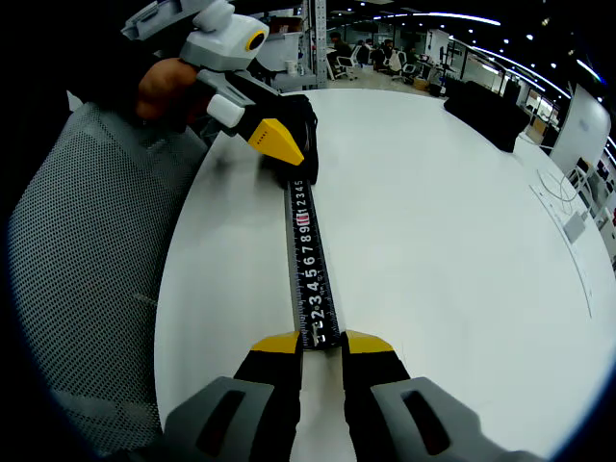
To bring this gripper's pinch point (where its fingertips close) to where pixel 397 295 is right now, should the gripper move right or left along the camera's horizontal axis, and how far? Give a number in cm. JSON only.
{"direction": "right", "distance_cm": 5.6}

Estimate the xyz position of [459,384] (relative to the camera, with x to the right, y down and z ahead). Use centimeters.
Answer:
(10.4, 10.7, 9.0)

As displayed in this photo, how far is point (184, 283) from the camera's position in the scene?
0.490 feet

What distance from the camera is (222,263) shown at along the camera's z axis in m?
0.161

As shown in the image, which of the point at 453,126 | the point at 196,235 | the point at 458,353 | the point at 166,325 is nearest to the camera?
the point at 458,353

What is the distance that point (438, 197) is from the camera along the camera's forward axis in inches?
7.68

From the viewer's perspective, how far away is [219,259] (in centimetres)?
16.3

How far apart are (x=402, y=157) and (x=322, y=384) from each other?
0.870 ft

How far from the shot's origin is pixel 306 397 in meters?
0.100

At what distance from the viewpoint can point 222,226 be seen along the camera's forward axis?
184mm

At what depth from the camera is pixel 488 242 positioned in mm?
158

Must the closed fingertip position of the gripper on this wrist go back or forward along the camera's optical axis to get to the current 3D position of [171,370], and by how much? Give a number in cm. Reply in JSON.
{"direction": "back", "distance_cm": 2.1}

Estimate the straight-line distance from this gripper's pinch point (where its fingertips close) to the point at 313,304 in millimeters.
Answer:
20

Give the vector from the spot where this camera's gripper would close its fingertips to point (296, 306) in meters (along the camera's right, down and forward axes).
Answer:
(-0.017, -0.013, 0.011)

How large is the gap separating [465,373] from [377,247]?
0.425 ft

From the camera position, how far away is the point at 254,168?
23.5 cm

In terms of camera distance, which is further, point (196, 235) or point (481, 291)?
point (196, 235)

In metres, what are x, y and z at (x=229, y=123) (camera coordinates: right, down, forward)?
(-0.073, -0.096, 0.144)

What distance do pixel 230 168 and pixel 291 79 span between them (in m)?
0.880

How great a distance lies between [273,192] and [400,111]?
352 mm

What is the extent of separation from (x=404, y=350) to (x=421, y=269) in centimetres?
6.6

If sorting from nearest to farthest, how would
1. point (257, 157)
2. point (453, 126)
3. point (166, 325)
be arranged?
point (166, 325) < point (257, 157) < point (453, 126)

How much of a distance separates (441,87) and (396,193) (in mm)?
4722

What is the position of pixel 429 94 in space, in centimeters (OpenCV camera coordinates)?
(225.5, -280.9, 283.9)

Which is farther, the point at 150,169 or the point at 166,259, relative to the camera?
the point at 150,169

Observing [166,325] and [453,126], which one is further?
[453,126]

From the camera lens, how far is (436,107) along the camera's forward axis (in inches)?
16.03
